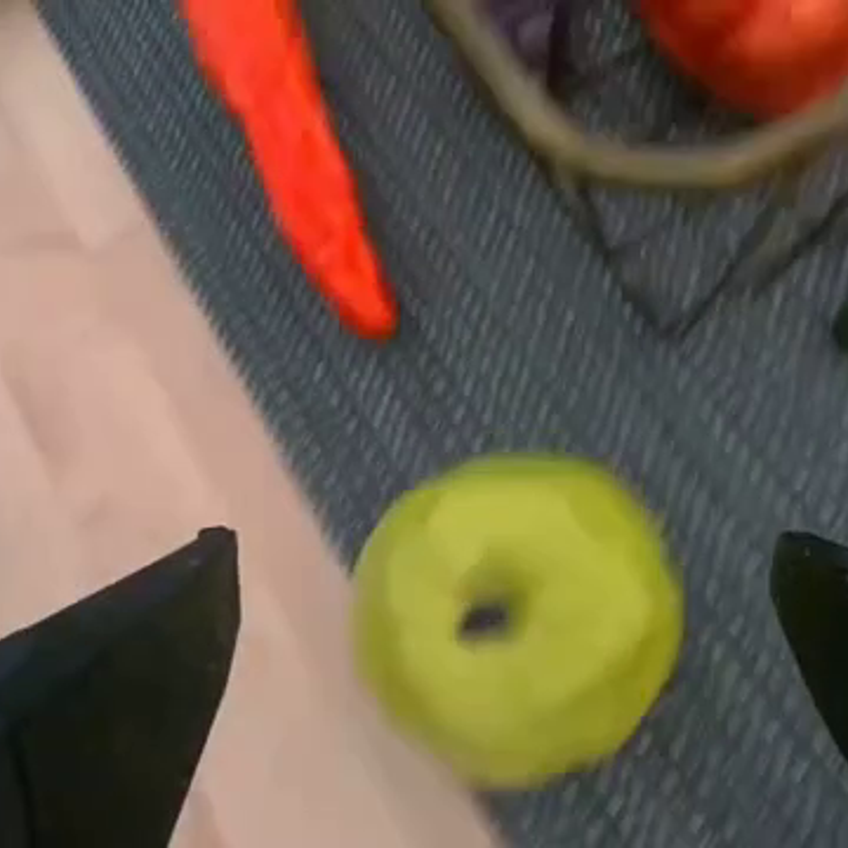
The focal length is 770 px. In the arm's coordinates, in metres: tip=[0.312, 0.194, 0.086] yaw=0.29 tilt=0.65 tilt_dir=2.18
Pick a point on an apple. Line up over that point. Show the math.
Apple: at (519, 615)
Going straight down, the gripper lands at: (543, 575)
Gap right in the picture: about -0.005 m
Gap up in the picture: about -0.008 m
Picture right, in the arm's axes = (cos(yaw), sin(yaw)) = (cos(0.29), sin(0.29)) = (0.958, 0.286)
Picture up, in the arm's axes = (-sin(yaw), cos(yaw)) = (-0.286, 0.958)
Move = gap right * picture right + gap up * picture up = -0.005 * (0.958, 0.286) + (-0.008) * (-0.286, 0.958) = (-0.003, -0.009) m
New position = tip + move = (0.312, 0.194) + (-0.003, -0.009) = (0.309, 0.185) m
Length of the move = sqrt((-0.003)^2 + (-0.009)^2) = 0.009 m
Lined up before the move (within 0.02 m)? 0.009 < 0.02, so yes
